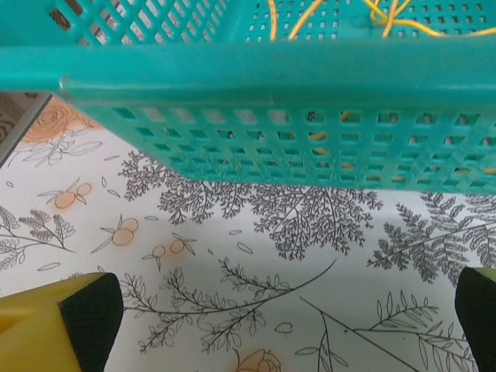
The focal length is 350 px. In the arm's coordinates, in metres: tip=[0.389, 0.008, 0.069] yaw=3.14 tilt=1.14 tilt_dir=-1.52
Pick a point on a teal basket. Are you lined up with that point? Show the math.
Teal basket: at (287, 80)
Spot straight below the gripper: (303, 332)
Gap right in the image ~ 0.006 m (measured in the arm's xy plane; from this camera angle, the point appears left of the landing spot)
Gap up in the image ~ 0.022 m
Image right, in the arm's axes = (cos(yaw), sin(yaw)) = (cos(3.14), sin(3.14)) = (-1.000, 0.002)
Image up, in the arm's axes = (-sin(yaw), cos(yaw)) = (-0.002, -1.000)
Move = gap right * image right + gap up * image up = 0.006 * (-1.000, 0.002) + 0.022 * (-0.002, -1.000) = (-0.006, -0.022) m
Target = tip + move = (0.389, 0.008) + (-0.006, -0.022) = (0.383, -0.014) m
Length of the move = sqrt((-0.006)**2 + (-0.022)**2) = 0.023 m
Lined up (within 0.02 m)? 0.023 >= 0.02, so no
